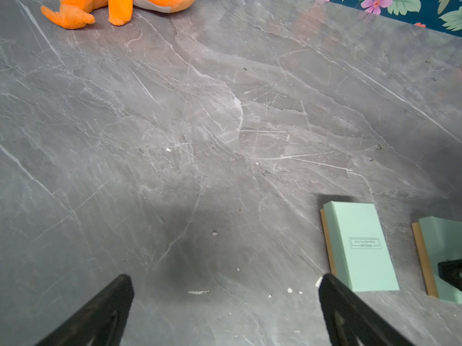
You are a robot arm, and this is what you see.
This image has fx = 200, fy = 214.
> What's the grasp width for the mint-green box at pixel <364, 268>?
54 mm
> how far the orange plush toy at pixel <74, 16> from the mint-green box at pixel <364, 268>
439 mm
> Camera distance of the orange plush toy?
257 mm
